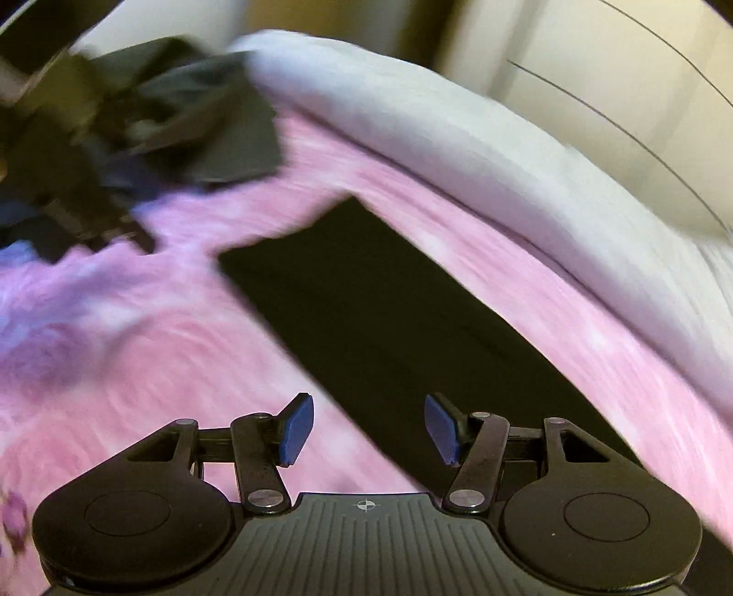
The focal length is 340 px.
Going straight from the surface at (x=385, y=366) to the surface at (x=309, y=338) covers 7.1 centimetres.
Of the surface at (x=309, y=338) and the surface at (x=156, y=496), the one nearer the lens is the surface at (x=156, y=496).
Between the surface at (x=336, y=228) and the surface at (x=205, y=268), the one that comes first in depth is the surface at (x=205, y=268).
The distance from the camera to the surface at (x=156, y=394) is 23.5 centimetres.
The picture puts the surface at (x=385, y=366) at a depth of 29.5 centimetres.
In camera coordinates, the surface at (x=513, y=262) has a depth of 42.7 centimetres.
